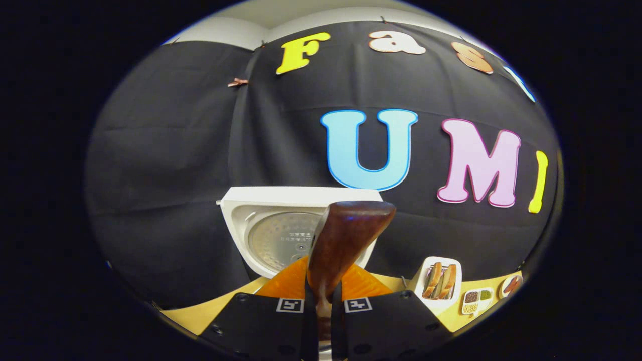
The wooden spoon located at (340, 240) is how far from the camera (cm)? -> 7.1 centimeters.
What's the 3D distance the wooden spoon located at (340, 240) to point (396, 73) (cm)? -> 65.9 centimeters.
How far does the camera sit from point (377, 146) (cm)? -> 51.1 centimeters.
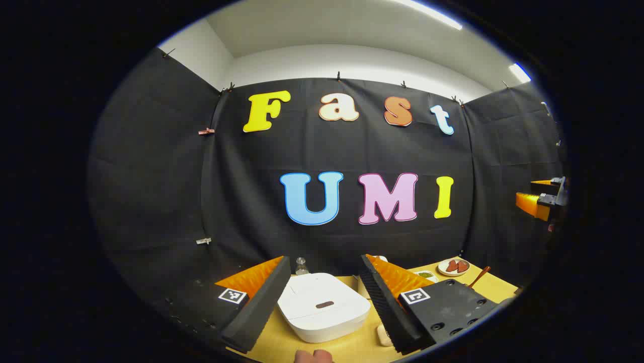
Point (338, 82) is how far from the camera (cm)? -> 88.1 centimeters.
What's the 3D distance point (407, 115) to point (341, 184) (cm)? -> 69.3 centimeters.
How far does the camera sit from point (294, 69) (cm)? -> 89.0 centimeters.
